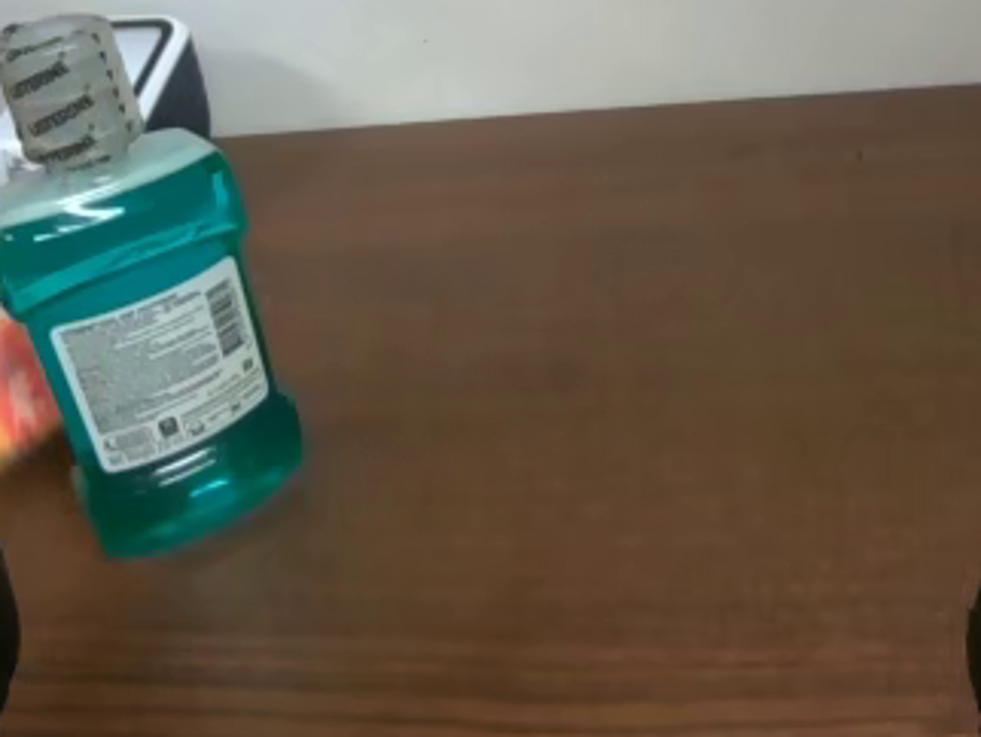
> What side-to-side motion aligns the claw with the bottle? A rough figure will do.
About 11cm to the left.
> Would a 33cm advance of the TCP along its approach vector fall short of the bottle? Answer yes or no.
no
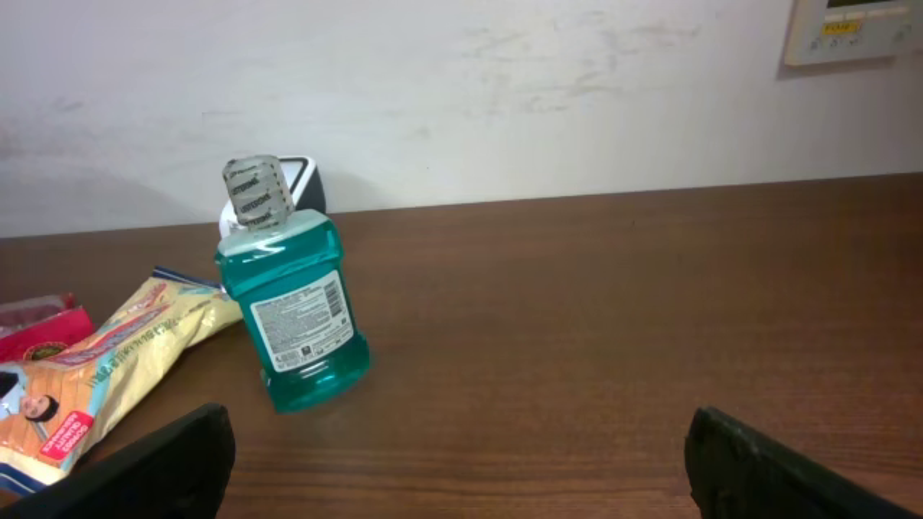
> What side-to-side motion aligns the claw with the bottle? A rough figure will do.
About 11cm to the left.
> Would a 7.6cm advance of the TCP along its approach vector fall short of the bottle? Answer yes or no.
yes
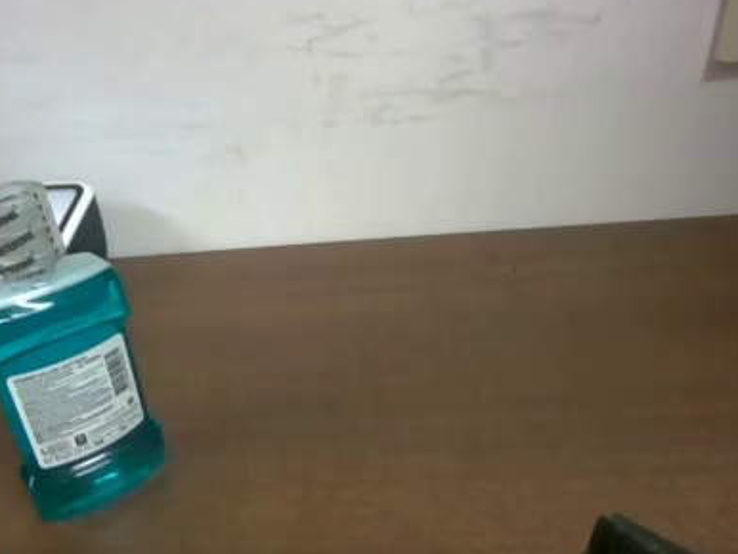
> What side-to-side motion aligns the claw with the bottle? A rough figure will do.
About 11cm to the left.
> Would a 30cm advance of the TCP along its approach vector fall short of the bottle? Answer yes or no.
no
